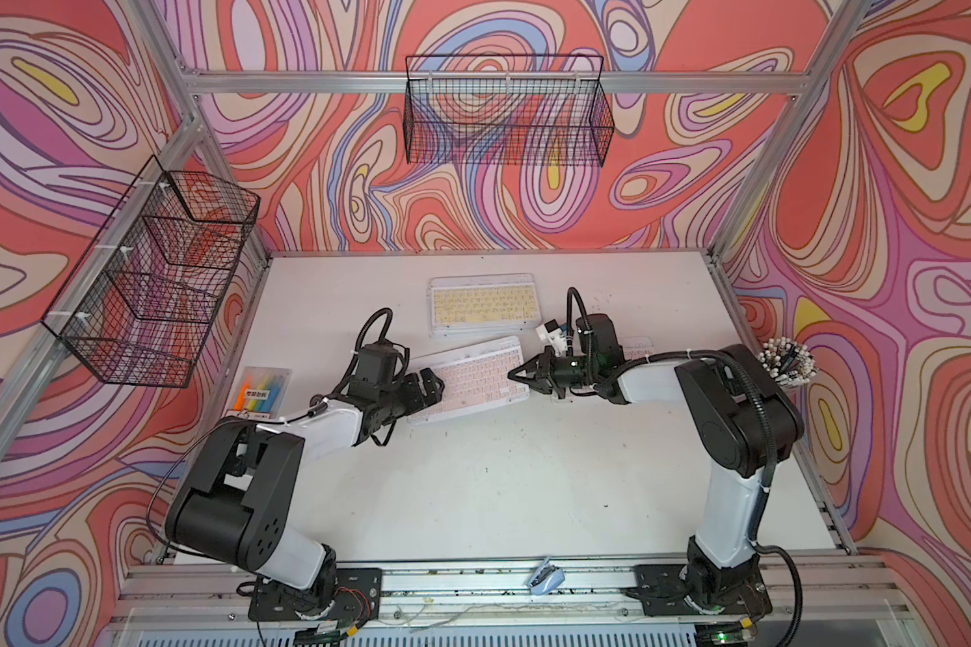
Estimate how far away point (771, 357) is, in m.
0.820
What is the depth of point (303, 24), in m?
0.850
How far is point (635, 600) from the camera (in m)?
0.743
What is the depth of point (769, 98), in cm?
95.2
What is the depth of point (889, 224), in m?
0.752
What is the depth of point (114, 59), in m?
0.756
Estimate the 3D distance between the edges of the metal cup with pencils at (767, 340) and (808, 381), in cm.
8.7
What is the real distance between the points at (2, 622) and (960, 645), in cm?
123.9
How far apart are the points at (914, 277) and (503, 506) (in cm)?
73.7
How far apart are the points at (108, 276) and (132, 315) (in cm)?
9.2
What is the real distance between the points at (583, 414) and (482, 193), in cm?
55.3
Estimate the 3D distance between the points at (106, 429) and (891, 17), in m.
1.388
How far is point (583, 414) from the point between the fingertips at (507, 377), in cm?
17.1
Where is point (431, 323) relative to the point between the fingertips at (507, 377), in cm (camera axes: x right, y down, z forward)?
-16.0, -9.9, 13.0
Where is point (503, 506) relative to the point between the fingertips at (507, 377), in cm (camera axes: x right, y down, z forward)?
-1.5, 21.4, -9.1
